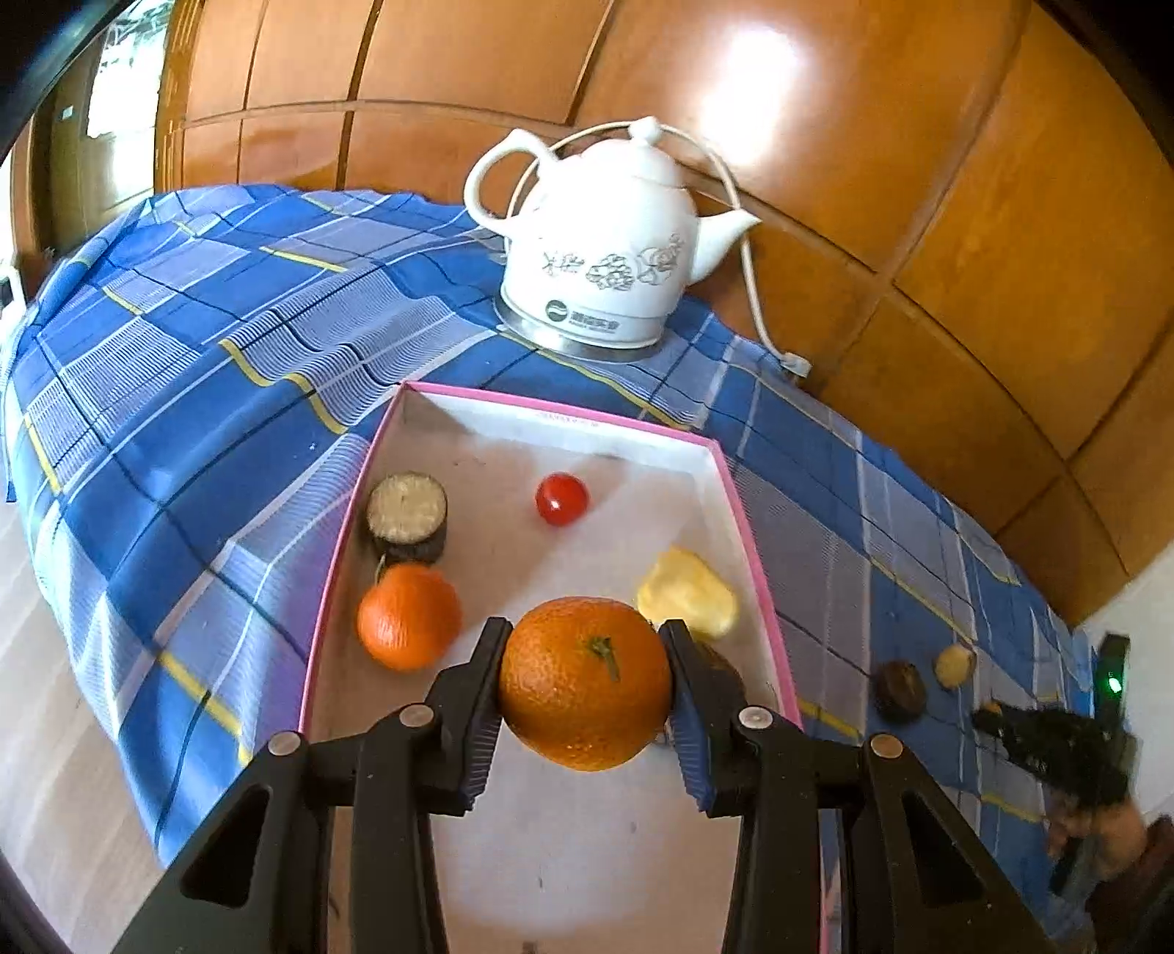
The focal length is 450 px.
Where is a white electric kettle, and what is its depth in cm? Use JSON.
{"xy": [609, 240], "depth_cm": 27.4}
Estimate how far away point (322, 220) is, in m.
0.418
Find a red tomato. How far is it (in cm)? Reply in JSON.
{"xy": [560, 498], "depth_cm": 21.4}
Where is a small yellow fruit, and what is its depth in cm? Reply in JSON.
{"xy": [679, 588], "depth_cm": 18.8}
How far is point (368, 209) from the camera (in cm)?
46.1
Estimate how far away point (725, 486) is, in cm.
24.7
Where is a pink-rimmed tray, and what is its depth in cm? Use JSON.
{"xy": [560, 862], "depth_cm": 12.9}
